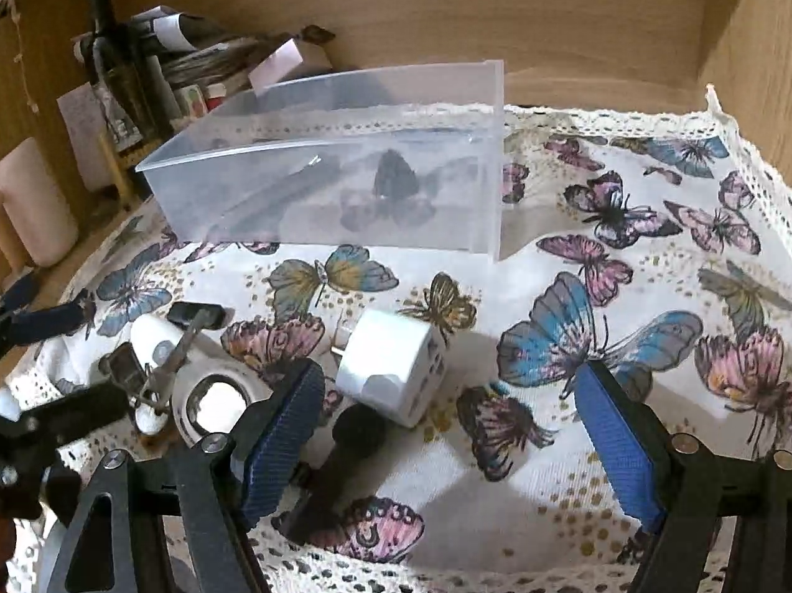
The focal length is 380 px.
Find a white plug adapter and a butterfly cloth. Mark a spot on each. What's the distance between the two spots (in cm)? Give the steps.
White plug adapter: at (389, 365), depth ≈ 13.1 cm
Butterfly cloth: at (675, 328), depth ≈ 14.2 cm
Gap across the image ≈ 11.8 cm
Depth gap = 14.2 − 13.1 = 1.1 cm
Total distance = √(gap across the image² + depth gap²) = √(11.8² + 1.1²) = 11.9 cm
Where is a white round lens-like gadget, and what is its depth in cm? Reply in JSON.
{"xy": [209, 403], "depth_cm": 11.9}
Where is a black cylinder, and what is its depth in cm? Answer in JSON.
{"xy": [359, 430], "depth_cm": 14.2}
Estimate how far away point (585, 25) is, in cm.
33.3
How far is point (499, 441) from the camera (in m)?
0.136
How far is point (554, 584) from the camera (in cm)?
8.7
